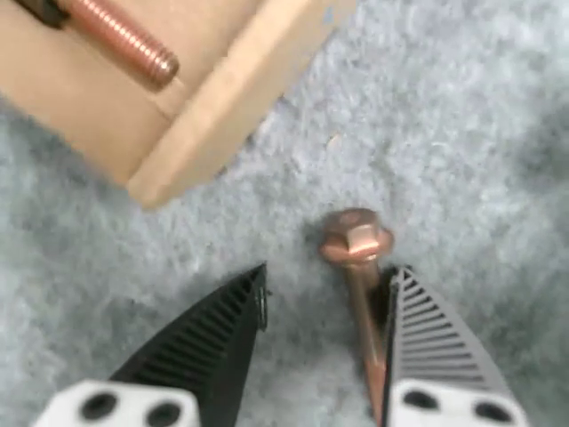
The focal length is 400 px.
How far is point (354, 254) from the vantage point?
11.0 cm

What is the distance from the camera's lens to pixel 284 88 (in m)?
0.105

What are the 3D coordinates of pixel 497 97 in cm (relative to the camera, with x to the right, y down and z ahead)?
(5.6, -3.1, 10.7)

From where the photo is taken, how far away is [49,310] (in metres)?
0.140

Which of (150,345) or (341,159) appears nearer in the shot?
(150,345)

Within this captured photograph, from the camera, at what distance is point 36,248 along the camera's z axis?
135 millimetres

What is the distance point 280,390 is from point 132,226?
0.074 meters

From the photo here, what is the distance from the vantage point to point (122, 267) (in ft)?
0.435

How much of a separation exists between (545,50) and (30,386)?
0.653 ft

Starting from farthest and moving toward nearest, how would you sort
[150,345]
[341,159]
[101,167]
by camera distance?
[341,159]
[150,345]
[101,167]

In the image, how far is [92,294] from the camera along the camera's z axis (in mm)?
136

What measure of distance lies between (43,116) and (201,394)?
6.0 cm

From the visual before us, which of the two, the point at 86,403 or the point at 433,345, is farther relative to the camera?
the point at 433,345

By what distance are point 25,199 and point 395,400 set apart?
12.5 centimetres

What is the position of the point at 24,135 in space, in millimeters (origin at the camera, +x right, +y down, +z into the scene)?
(-82, -25, 126)

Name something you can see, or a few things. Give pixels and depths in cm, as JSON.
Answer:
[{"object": "bolt", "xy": [362, 298], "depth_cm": 12.0}, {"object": "cardboard box", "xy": [233, 92], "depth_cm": 6.5}]

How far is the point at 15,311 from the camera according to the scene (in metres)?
0.142

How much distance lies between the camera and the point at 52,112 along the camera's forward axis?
0.244 ft
